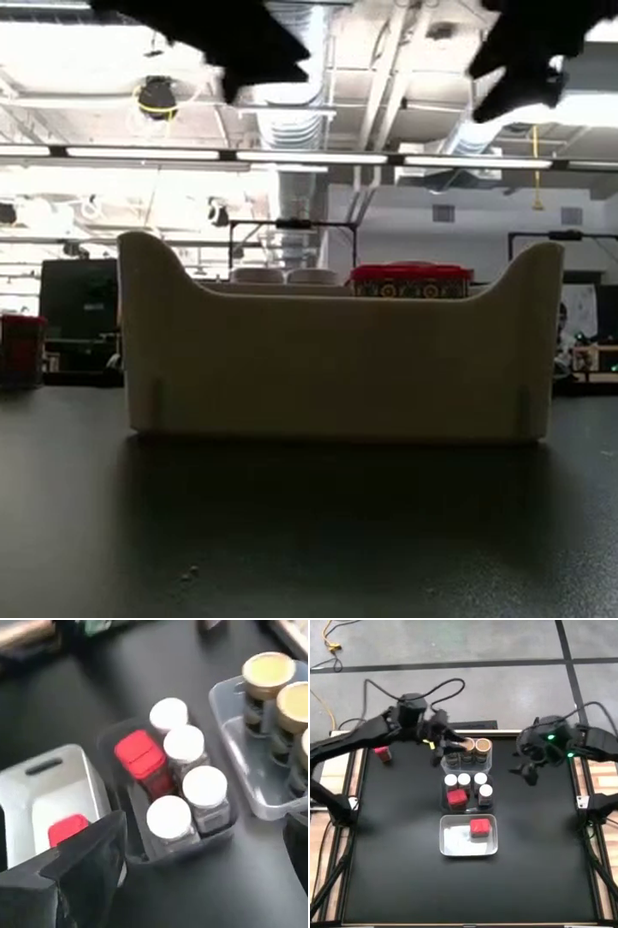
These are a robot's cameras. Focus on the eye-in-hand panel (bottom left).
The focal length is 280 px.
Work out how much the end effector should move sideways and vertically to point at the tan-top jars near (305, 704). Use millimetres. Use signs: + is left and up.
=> (-131, 20)
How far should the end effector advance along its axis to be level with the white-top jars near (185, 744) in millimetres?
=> 222
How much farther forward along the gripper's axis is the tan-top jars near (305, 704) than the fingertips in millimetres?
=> 229
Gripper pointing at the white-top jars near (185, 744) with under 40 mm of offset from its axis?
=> yes
